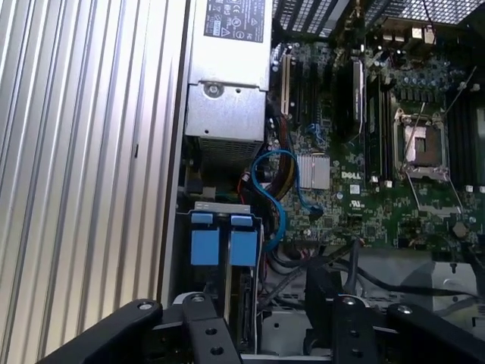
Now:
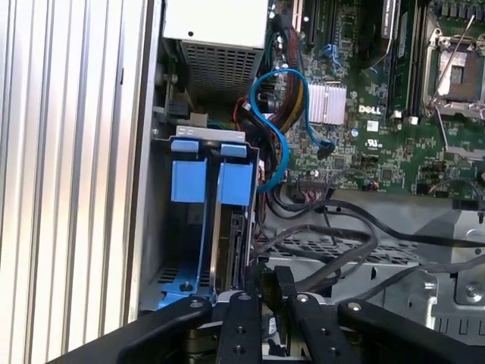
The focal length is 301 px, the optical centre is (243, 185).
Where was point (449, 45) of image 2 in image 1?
[410, 121]
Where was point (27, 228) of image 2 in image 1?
[43, 292]
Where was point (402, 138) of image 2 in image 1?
[381, 198]
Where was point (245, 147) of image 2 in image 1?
[250, 217]
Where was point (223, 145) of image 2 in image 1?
[232, 217]
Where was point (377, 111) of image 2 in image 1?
[358, 177]
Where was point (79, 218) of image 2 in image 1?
[93, 280]
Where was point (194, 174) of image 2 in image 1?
[209, 240]
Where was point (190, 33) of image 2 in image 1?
[206, 131]
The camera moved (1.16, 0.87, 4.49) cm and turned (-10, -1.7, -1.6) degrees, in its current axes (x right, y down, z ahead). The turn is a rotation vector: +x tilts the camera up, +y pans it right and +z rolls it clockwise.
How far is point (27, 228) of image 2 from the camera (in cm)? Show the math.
Match in image 1: (43, 292)
Lens distortion: small
Corrected for the turn = (43, 292) rotated by (10, 1.7, 1.6) degrees = (62, 229)
Shift in x = 62 - 27 = 35 px
Pixels from centre = 62 - 243 = -181 px
Depth = (focal length × move right - pixels from centre × move ahead) / shift = (301 × 1.16 - (-181) × 4.49) / 35 = (349.16 - (-812.69)) / 35 = 1161.85 / 35 = 33.2 cm
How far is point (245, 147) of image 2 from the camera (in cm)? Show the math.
Match in image 1: (250, 217)
Lens distortion: small
Corrected for the turn = (250, 217) rotated by (10, 1.7, 1.6) degrees = (259, 165)
Shift in y = 165 - 147 = 18 px
Pixels from centre = 165 - 185 = -20 px
Depth = (focal length × move down - pixels from centre × move ahead) / shift = (301 × 0.87 - (-20) × 4.49) / 18 = (261.87 - (-89.8)) / 18 = 351.67 / 18 = 19.5 cm
